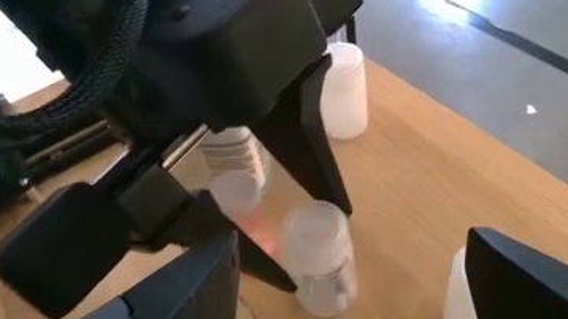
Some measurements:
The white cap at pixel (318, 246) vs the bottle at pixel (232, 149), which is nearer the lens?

The white cap.

